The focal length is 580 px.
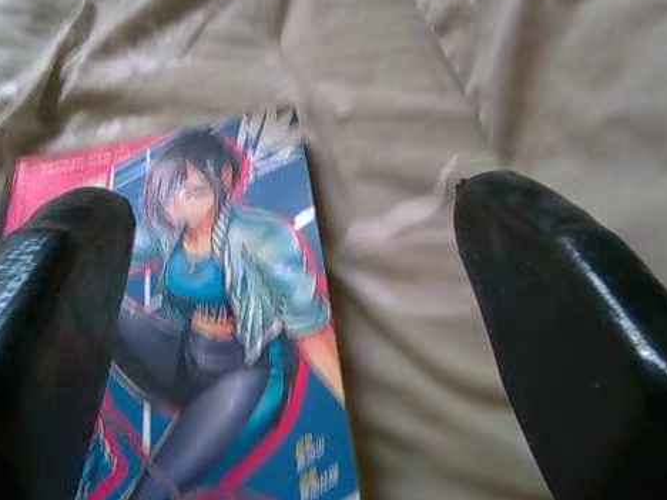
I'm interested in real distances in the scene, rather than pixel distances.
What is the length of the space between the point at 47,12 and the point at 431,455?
0.349 meters

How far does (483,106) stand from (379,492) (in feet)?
0.598

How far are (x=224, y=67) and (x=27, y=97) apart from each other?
11.4 cm

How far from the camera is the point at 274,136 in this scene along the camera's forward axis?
0.916ft

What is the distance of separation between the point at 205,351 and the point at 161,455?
40mm

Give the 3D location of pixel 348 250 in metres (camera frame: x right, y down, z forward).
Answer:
(0.006, 0.000, 0.256)

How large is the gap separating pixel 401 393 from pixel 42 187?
19.8 cm

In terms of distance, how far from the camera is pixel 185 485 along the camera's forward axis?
19.6 centimetres

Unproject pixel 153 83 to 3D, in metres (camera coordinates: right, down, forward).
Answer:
(-0.105, -0.096, 0.318)

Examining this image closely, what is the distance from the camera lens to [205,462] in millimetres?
199

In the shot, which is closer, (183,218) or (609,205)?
(609,205)

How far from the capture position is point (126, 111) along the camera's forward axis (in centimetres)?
30.5

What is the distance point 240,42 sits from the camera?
344mm

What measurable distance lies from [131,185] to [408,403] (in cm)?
16.2

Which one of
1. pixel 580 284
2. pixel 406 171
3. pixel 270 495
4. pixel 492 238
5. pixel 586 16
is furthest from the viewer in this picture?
pixel 406 171

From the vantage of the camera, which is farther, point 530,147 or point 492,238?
point 530,147

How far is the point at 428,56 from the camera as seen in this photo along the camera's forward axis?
327 millimetres

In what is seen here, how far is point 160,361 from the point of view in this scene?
22.0 cm

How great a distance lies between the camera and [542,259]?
7.5 centimetres

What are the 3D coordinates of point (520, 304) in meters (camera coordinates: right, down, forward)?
(0.026, 0.008, 0.083)

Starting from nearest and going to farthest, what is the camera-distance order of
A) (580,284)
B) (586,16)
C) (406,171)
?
1. (580,284)
2. (586,16)
3. (406,171)

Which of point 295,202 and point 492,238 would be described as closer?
point 492,238

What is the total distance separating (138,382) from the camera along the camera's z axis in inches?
8.53
